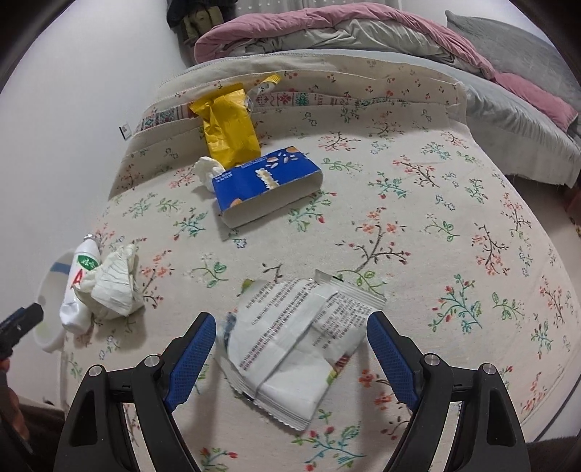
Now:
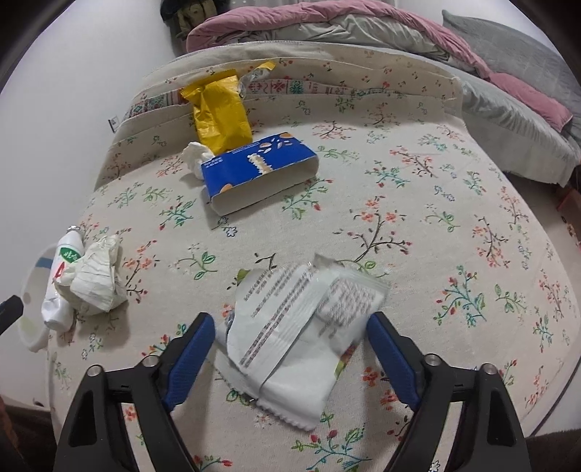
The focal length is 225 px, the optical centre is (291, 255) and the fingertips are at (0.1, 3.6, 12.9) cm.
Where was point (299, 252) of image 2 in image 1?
[302, 262]
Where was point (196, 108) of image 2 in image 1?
[206, 122]
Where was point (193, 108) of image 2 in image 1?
[202, 122]
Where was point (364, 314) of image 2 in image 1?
[358, 326]
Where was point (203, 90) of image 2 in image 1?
[212, 104]
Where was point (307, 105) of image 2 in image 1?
[313, 116]
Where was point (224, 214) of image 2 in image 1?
[234, 226]
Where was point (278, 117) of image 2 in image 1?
[285, 128]
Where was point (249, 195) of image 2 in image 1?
[257, 209]
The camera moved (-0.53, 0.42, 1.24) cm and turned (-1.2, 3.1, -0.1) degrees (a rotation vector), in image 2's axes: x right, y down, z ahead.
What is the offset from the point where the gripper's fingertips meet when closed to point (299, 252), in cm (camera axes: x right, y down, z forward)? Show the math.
Same point in image 1: (302, 262)
Lens distortion: small
Corrected for the turn = (302, 262) rotated by (1.2, -3.1, 0.1) degrees = (290, 257)
Shift in x = 290 - 299 = -9 px, too small to triangulate
Estimated depth ≈ 14.9 cm
Right of the camera = (x - centre x) × depth / focal length = (299 - 291) × 14.9 / 225 = 0.5 cm
Down from the camera = (y - centre y) × depth / focal length = (252 - 255) × 14.9 / 225 = -0.2 cm
From the fingertips = (right, down, depth) - fingertips = (0.5, -0.2, 14.9) - (0.1, 3.6, 12.9) = (0.4, -3.8, 2.0) cm
Between the fingers? no
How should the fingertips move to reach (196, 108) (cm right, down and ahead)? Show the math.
Same point in image 1: (206, 122)
Lens distortion: too large to triangulate
Estimated depth ≈ 19.9 cm
Right of the camera ≈ -10.9 cm
Down from the camera ≈ -17.0 cm
From the fingertips = (right, down, depth) - fingertips = (-10.9, -17.0, 19.9) - (0.1, 3.6, 12.9) = (-11.0, -20.6, 7.0) cm
Between the fingers? no
